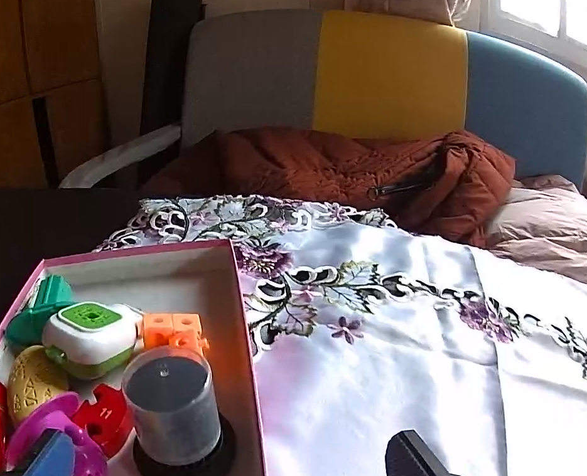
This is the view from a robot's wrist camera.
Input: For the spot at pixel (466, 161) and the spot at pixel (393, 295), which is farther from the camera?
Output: spot at pixel (466, 161)
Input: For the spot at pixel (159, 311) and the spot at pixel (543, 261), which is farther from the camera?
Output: spot at pixel (543, 261)
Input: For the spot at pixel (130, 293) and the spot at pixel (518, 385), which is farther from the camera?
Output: spot at pixel (130, 293)
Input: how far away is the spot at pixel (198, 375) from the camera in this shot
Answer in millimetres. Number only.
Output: 159
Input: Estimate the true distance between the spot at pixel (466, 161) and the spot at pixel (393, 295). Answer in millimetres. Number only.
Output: 464
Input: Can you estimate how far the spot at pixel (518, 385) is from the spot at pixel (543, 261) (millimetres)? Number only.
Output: 366
